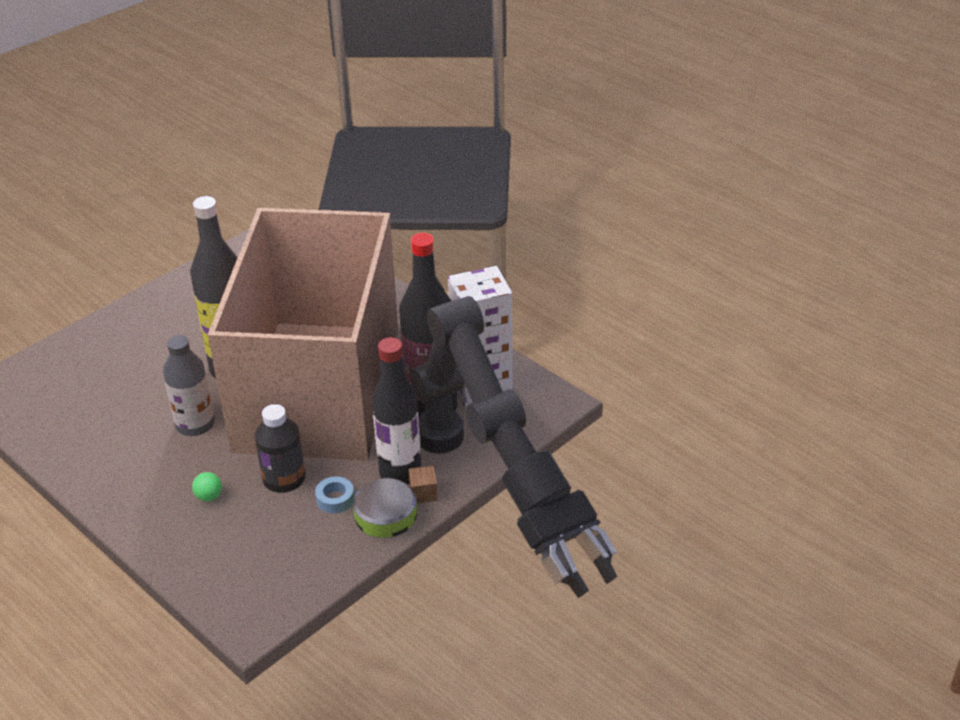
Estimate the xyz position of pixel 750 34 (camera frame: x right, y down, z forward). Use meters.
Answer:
(0.938, -1.129, 4.773)

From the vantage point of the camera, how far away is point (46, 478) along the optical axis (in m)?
1.945

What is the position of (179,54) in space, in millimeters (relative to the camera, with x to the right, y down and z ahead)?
(-1037, -1054, 4749)

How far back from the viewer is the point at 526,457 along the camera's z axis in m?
1.656

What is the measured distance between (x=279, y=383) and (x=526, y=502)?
0.425 meters

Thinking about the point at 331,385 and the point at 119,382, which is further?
the point at 119,382

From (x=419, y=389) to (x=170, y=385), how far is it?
356 mm

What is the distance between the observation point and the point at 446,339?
174.7 cm

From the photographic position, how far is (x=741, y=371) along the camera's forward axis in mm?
3424

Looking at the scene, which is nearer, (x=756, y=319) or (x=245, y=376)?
(x=245, y=376)

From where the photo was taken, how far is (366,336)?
6.218 ft

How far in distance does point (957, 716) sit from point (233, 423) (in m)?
1.567

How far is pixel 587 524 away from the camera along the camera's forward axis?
5.469 ft

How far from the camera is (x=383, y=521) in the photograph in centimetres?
182.3

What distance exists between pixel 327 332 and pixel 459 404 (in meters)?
0.271

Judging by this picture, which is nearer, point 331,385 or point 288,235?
point 331,385

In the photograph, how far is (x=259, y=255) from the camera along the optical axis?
205.7cm
